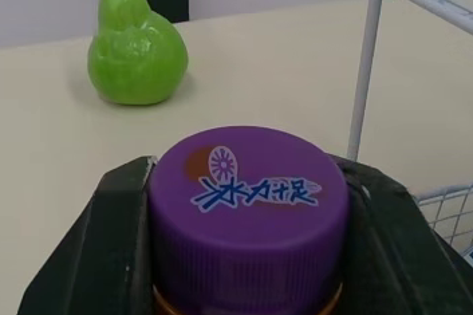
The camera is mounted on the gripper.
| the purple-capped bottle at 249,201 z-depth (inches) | 3 |
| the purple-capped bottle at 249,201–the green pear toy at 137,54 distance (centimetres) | 31 |
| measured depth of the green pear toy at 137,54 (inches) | 15 |
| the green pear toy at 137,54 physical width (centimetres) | 7 |
